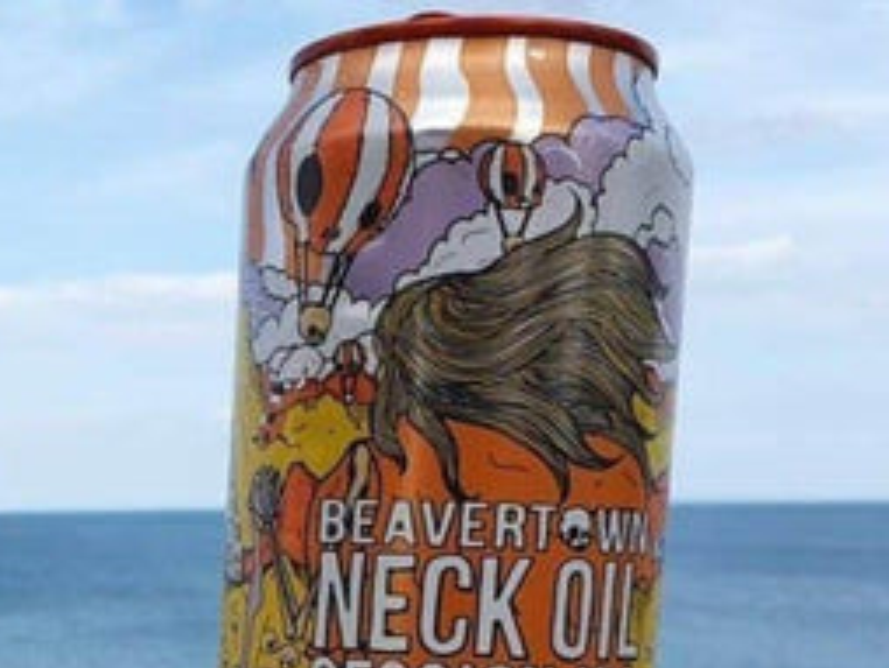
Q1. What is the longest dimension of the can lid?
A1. It comes to about 5.2 cm.

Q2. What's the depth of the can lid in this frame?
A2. Somewhere near 40.1 cm.

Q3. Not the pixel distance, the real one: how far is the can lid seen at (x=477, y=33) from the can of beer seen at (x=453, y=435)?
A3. Just about 5.8 cm.

